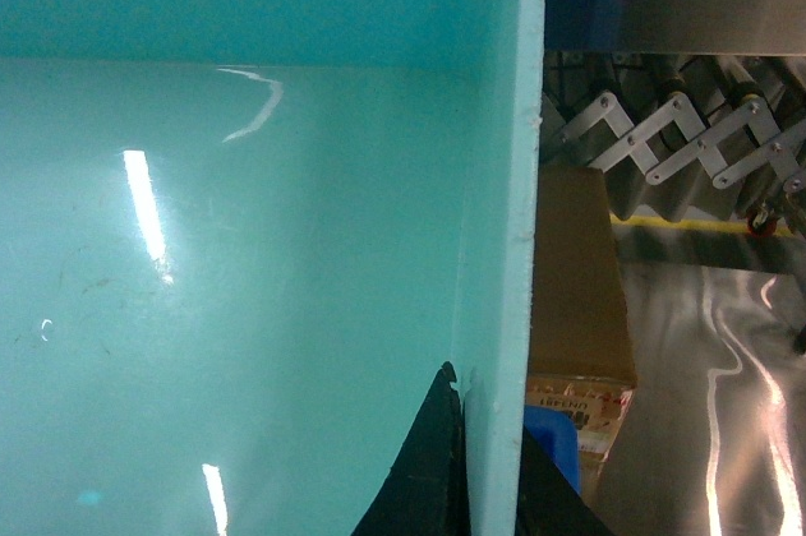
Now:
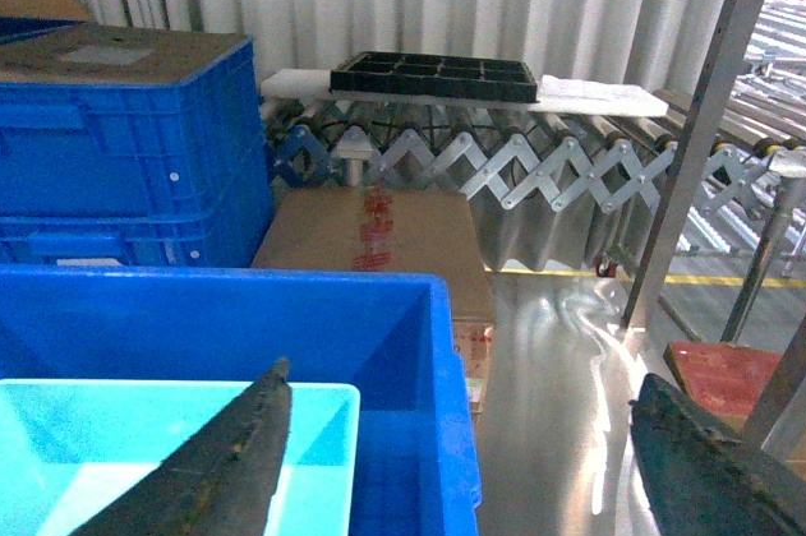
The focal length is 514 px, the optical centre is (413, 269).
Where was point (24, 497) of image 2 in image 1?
out of view
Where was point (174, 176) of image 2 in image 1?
hidden
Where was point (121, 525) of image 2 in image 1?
on the gripper
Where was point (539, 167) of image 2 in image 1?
[704, 135]
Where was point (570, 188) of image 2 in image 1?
[743, 160]
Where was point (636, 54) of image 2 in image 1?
out of view
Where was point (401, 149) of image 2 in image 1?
hidden
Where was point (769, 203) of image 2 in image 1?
out of view
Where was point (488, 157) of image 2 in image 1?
[635, 122]
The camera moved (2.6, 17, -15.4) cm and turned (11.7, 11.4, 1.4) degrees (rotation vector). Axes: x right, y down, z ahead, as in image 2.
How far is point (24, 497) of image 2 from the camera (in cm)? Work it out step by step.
In image 1: out of view, so can't triangulate
Depth by eye ≈ 47.2 cm
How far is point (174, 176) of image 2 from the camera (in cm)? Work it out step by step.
In image 1: hidden, so can't triangulate
Depth by eye ≈ 61.1 cm
